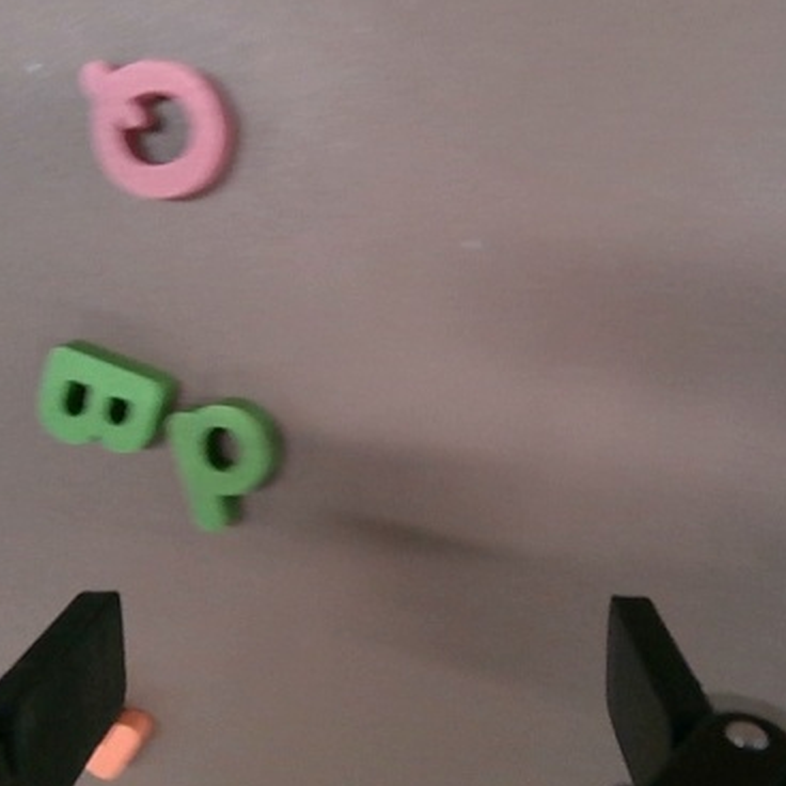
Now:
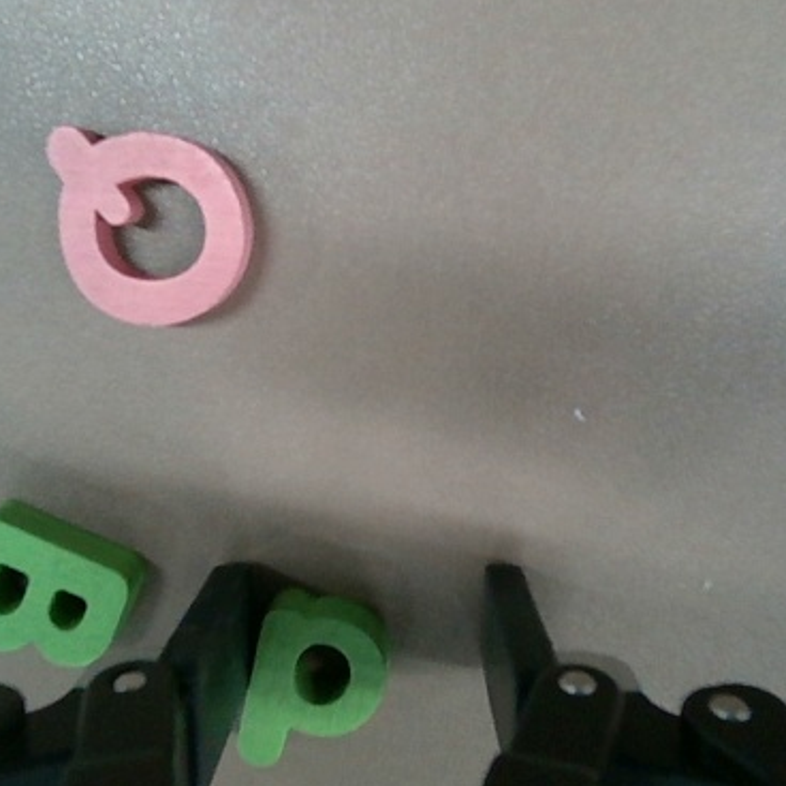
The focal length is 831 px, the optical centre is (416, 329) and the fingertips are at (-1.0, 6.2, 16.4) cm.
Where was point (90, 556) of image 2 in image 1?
[133, 370]
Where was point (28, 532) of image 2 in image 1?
[88, 355]
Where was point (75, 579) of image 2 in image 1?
[123, 388]
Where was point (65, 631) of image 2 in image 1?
[117, 426]
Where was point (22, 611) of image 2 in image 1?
[87, 413]
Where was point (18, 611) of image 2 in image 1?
[84, 414]
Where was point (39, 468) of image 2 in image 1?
[93, 312]
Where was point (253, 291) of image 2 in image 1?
[234, 169]
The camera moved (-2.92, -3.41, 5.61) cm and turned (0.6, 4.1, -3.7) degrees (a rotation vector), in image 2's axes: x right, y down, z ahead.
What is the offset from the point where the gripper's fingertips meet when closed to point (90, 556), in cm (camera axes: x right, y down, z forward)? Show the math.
In image 1: (133, 370)
Lens distortion: small
Corrected for the turn = (133, 370) rotated by (-0.6, -4.1, 3.7) degrees = (62, 359)
Shift in y = 359 - 556 = -197 px
Pixels from centre = 359 - 329 = 30 px
Depth = (focal length * move down - pixels from centre * move ahead) / shift = (831 * (-3.41) - 30 * 5.61) / (-197) = (-2833.71 - 168.3) / (-197) = -3002.01 / (-197) = 15.2 cm
Right of the camera = (x - centre x) * depth / focal length = (90 - 416) * 15.2 / 831 = -6.0 cm
Down from the camera = (y - centre y) * depth / focal length = (556 - 329) * 15.2 / 831 = 4.2 cm
From the fingertips = (right, down, depth) - fingertips = (-6.0, 4.2, 15.2) - (-1.0, 6.2, 16.4) = (-5.0, -2.0, -1.2) cm
Would closing now pinch that exact spot? no
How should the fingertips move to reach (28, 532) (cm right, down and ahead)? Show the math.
In image 1: (88, 355)
Lens distortion: small
Corrected for the turn = (88, 355) rotated by (-0.6, -4.1, 3.7) degrees = (16, 341)
Shift in y = 341 - 532 = -191 px
Pixels from centre = 341 - 329 = 12 px
Depth = (focal length * move down - pixels from centre * move ahead) / shift = (831 * (-3.41) - 12 * 5.61) / (-191) = (-2833.71 - 67.32) / (-191) = -2901.03 / (-191) = 15.2 cm
Right of the camera = (x - centre x) * depth / focal length = (28 - 416) * 15.2 / 831 = -7.1 cm
Down from the camera = (y - centre y) * depth / focal length = (532 - 329) * 15.2 / 831 = 3.7 cm
From the fingertips = (right, down, depth) - fingertips = (-7.1, 3.7, 15.2) - (-1.0, 6.2, 16.4) = (-6.1, -2.5, -1.2) cm
Would closing now pinch that exact spot? no
